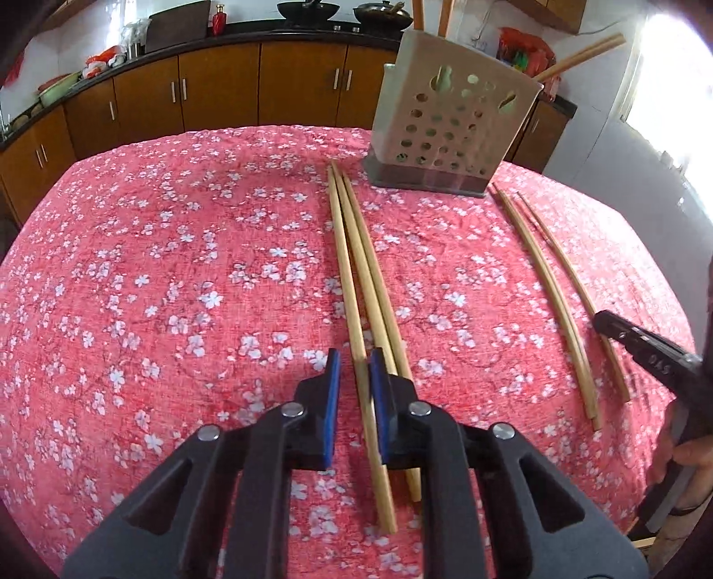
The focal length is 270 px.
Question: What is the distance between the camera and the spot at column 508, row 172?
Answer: 0.344 m

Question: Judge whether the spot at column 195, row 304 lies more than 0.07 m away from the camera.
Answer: Yes

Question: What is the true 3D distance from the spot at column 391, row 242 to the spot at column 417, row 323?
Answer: 0.065 m

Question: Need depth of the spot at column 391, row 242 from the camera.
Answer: 0.192 m

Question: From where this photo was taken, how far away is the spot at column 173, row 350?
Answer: 0.118 m

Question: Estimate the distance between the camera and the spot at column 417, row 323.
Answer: 0.155 m

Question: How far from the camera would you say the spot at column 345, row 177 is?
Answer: 0.230 m

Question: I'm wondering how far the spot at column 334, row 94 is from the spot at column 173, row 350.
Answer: 1.329 m

